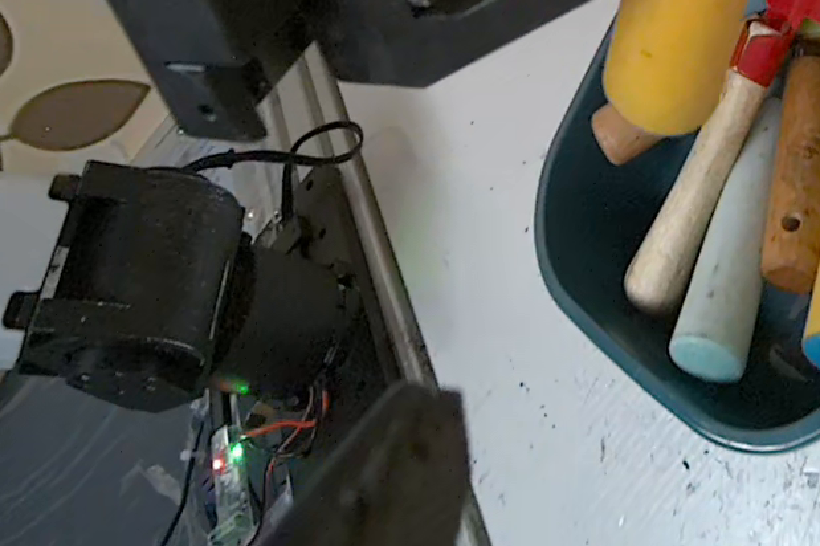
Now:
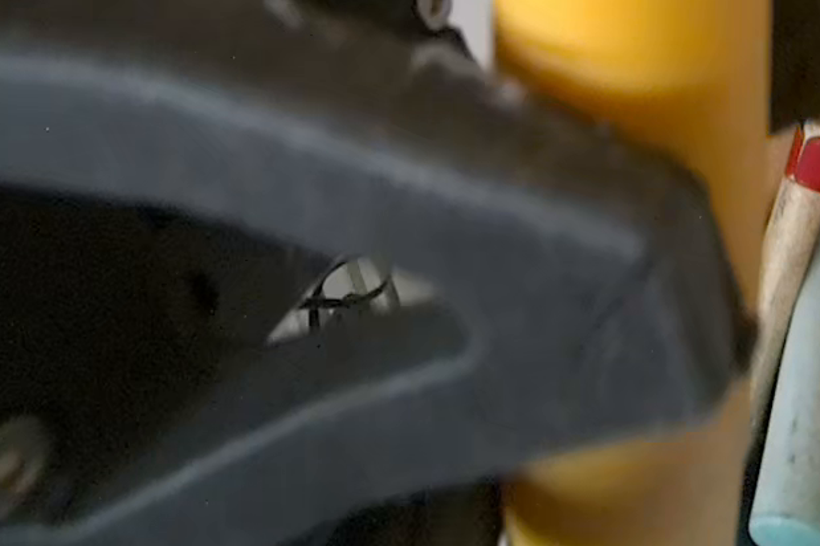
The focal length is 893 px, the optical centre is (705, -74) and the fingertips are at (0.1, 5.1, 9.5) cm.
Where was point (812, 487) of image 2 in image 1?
[726, 316]
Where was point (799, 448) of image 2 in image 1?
[718, 286]
